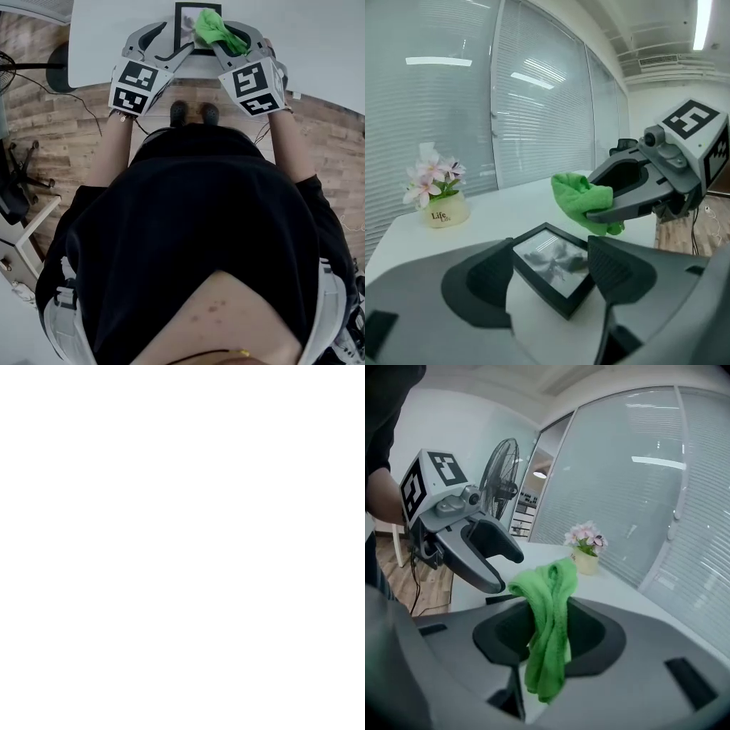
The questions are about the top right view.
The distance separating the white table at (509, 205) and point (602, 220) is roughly 0.32 m.
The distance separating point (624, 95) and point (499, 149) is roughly 2.85 m.
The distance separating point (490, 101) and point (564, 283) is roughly 0.69 m.
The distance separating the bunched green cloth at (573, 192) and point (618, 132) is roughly 2.10 m.
